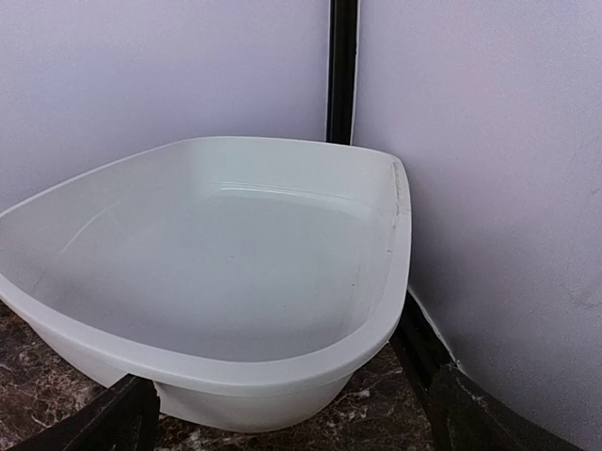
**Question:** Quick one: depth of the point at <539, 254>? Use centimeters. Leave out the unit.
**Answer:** 17.1

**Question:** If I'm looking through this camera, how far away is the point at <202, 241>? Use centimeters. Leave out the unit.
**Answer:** 33.9

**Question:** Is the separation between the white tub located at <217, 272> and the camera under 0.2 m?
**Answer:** no

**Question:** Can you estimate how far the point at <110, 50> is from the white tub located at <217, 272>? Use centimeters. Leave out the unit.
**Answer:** 33.6

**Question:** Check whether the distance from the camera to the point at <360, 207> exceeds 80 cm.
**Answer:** no

